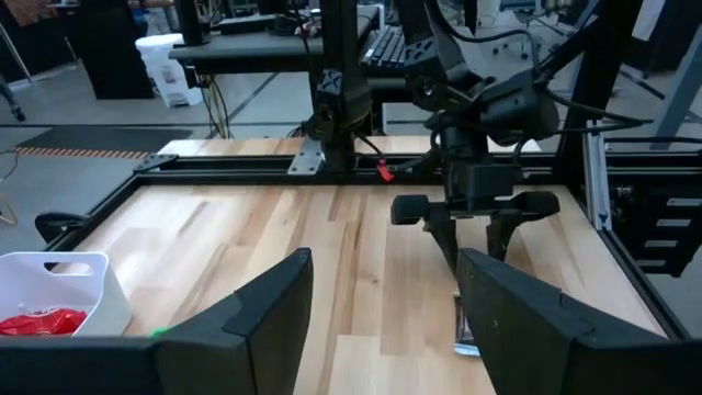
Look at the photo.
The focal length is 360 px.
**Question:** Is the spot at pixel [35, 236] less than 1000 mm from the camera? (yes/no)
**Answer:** No.

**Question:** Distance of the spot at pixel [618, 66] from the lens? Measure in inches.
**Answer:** 17.7

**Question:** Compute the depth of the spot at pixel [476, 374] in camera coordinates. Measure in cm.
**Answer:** 32.0

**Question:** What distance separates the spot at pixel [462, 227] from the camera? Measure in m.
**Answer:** 0.488

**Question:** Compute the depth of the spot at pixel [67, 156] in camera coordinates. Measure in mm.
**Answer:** 2896

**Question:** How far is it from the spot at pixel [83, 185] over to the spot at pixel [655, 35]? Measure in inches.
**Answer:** 196.3

